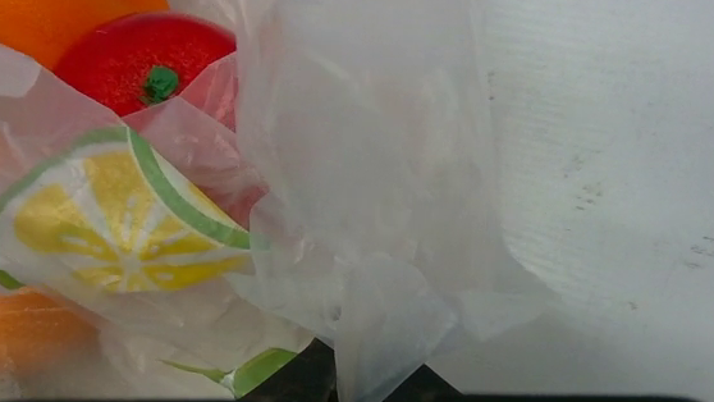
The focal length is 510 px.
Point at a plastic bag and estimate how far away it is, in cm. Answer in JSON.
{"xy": [375, 250], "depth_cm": 16.5}
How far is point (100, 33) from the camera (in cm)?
17.8
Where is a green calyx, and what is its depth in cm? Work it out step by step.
Position in the image: (161, 83)
Edge pixels: (150, 105), (169, 68)
Size in the image = sqrt((169 - 150)^2 + (105 - 68)^2) = 42 px
Physical size ≈ 1.4 cm
Distance from the camera = focal length * physical size / size in the image = 510 * 1.4 / 42 = 17.0 cm
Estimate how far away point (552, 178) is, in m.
0.161
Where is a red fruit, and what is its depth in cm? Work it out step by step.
Position in the image: (141, 58)
Edge pixels: (79, 90), (213, 23)
Size in the image = sqrt((213 - 79)^2 + (90 - 23)^2) = 150 px
Physical size ≈ 5.4 cm
Distance from the camera = focal length * physical size / size in the image = 510 * 5.4 / 150 = 18.4 cm
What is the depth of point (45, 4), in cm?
17.7
